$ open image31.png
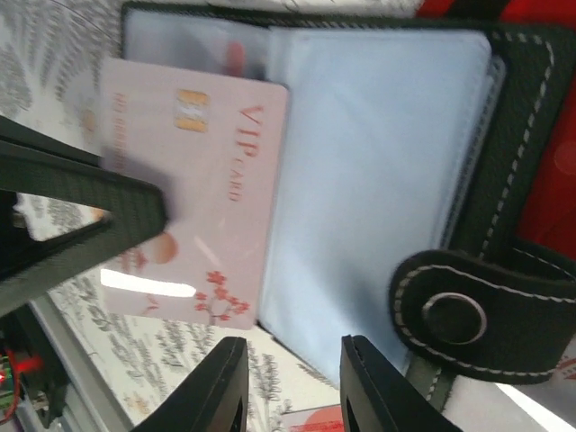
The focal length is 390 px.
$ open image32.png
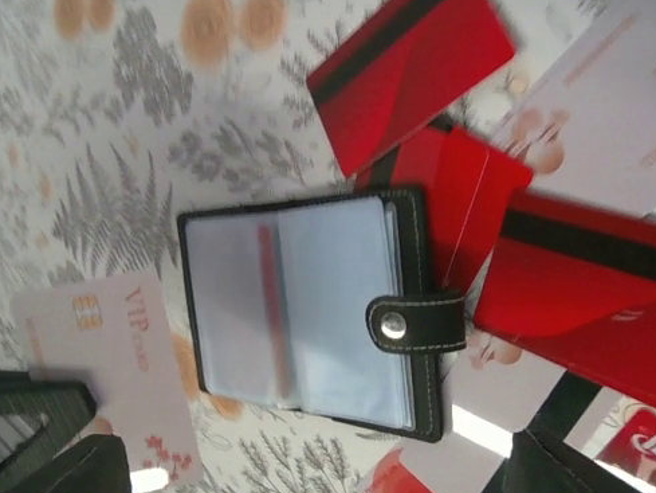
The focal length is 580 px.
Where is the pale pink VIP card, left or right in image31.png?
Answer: Left
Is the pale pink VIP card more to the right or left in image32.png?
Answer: Right
